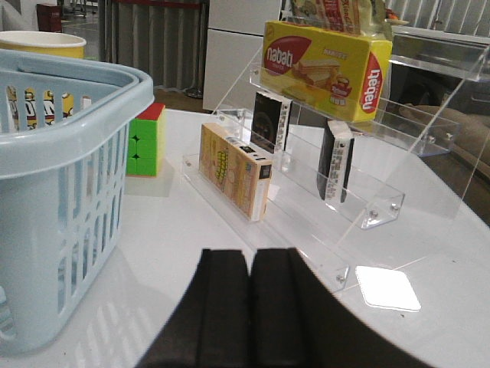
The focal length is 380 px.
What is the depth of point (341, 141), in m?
0.376
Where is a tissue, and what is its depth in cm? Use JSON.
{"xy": [269, 121], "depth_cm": 50.1}
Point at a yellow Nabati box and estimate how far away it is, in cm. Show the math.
Position in the image: (325, 64)
Edge pixels: (316, 107), (329, 30)
Size in pixels = sqrt((329 - 316)**2 + (107 - 30)**2) = 78 px
Actual size ~ 9.1 cm
Distance from the camera = focal length * actual size / size in pixels = 380 * 9.1 / 78 = 44.3 cm
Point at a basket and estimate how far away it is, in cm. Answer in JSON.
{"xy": [61, 154], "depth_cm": 20.5}
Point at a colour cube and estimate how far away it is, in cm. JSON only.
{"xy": [146, 139], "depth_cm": 54.4}
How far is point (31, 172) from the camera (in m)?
0.194
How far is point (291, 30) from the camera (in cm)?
49.7
